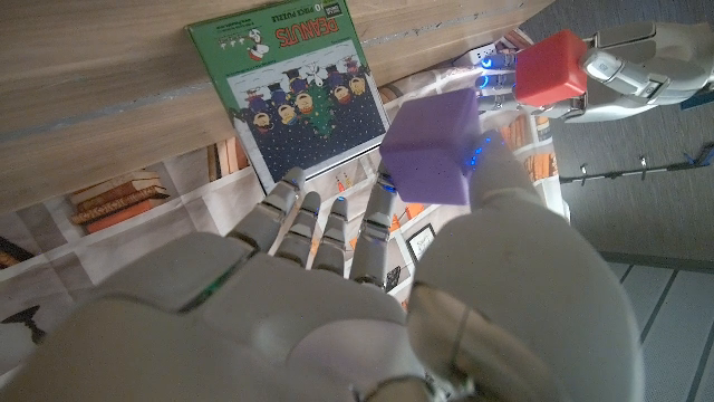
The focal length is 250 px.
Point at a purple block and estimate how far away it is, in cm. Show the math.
Pixel: (432, 134)
Edge pixels: (380, 146), (473, 146)
Apparent span = 473 − 380 = 93 px
Real span ≈ 4.3 cm
Depth = focal length × real span / apparent span = 250 × 4.3 / 93 = 11.6 cm
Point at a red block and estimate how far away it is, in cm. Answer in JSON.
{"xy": [551, 78], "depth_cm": 21.0}
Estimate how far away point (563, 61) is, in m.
0.203
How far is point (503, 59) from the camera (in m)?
0.302
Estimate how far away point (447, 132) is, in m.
0.111
